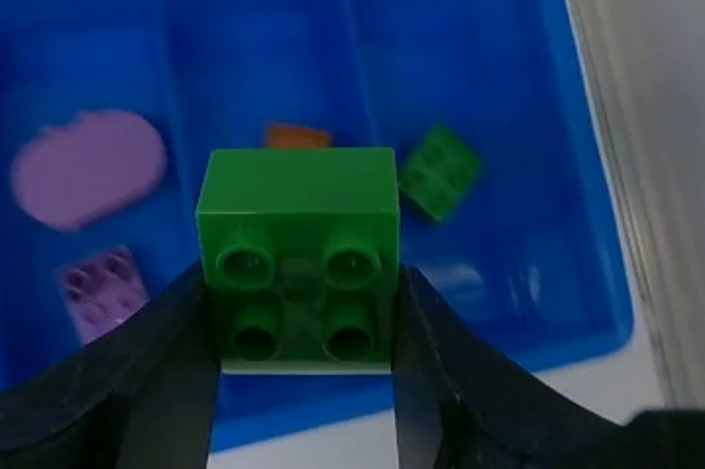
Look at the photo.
Which half of the photo could be discarded by mistake without losing the small purple brick near (103, 287), left or right?
right

If I drag the green square brick near (299, 224) straight toward the small purple brick near (103, 287), which way does it move in the image, right or left?
left

Of the statements the green square brick near (299, 224) is nearer or the small purple brick near (103, 287) is nearer, regarding closeness to the lens, which one is an error?
the small purple brick is nearer

